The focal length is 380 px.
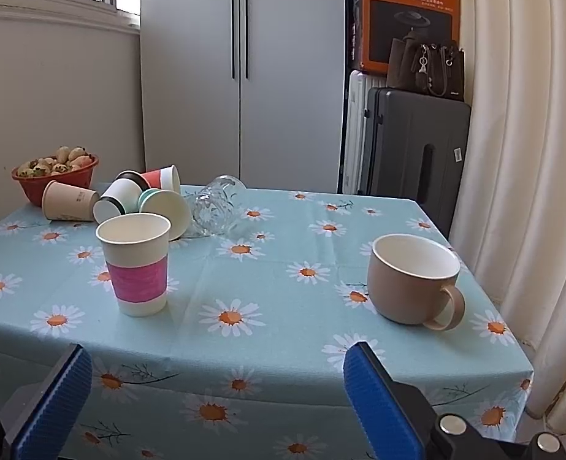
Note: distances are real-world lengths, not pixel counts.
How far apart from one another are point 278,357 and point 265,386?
29 mm

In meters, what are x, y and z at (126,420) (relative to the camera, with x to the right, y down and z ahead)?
(-0.164, 0.209, 0.347)

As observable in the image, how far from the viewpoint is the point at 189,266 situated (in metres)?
0.468

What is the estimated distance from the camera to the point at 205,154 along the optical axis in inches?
74.38

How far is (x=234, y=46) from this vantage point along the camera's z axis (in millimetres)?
1662

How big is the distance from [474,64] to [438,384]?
4.458 ft

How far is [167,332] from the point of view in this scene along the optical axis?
0.345m

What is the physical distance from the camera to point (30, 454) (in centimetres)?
5.7

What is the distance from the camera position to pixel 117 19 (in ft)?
4.650

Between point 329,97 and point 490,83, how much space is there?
829 millimetres

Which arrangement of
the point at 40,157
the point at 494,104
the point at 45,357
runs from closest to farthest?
the point at 45,357 < the point at 40,157 < the point at 494,104

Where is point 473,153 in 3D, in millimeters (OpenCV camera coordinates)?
(720, -289, 1262)

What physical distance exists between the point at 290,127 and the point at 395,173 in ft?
2.138

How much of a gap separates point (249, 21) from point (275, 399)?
173.7 centimetres

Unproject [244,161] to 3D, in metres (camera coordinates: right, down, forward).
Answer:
(-0.188, -0.349, 1.897)

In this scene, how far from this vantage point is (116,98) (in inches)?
61.15

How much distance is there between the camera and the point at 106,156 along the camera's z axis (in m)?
1.513

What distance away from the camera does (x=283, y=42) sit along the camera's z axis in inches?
64.99

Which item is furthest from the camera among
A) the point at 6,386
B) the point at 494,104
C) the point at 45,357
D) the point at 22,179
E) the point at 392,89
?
the point at 392,89

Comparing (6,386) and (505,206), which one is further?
(505,206)

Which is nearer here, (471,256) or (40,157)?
(40,157)

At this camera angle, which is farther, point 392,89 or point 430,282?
point 392,89

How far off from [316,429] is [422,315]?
0.509ft
